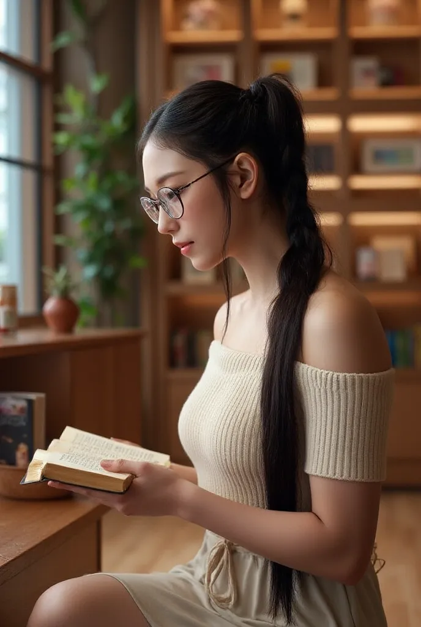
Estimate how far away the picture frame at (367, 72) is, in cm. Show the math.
Edge pixels: (365, 56), (365, 89)
Physical size ~ 18.8 cm
Size in the image = 89 - 56 = 33 px
Focal length ~ 800 px
Depth = focal length * physical size / size in the image = 800 * 18.8 / 33 = 455.8 cm
